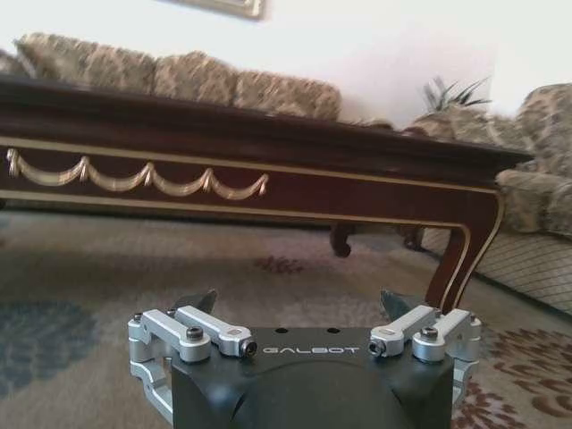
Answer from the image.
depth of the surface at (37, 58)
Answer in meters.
1.59 meters
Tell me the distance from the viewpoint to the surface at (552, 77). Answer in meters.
2.56 meters
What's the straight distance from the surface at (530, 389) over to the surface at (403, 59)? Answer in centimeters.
271 centimeters
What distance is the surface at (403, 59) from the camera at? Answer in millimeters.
2823 millimeters
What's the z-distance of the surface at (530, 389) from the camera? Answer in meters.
0.73 meters
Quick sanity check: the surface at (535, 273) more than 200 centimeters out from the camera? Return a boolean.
False
